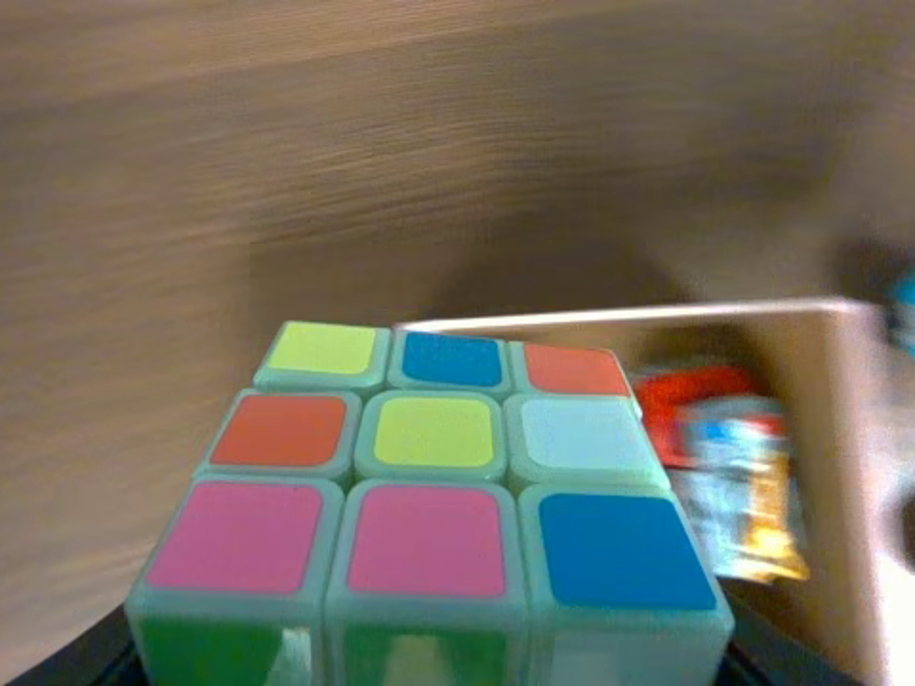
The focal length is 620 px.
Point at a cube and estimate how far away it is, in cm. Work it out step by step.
Pixel: (426, 591)
Opposite edges: (330, 583), (523, 583)
Size in pixels = 523 - 330 = 193 px
Real size ≈ 1.8 cm
Distance from the camera = focal length · real size / size in pixels = 620 · 1.8 / 193 = 5.8 cm
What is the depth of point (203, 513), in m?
0.07
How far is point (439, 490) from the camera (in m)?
0.07
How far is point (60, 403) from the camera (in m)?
0.32
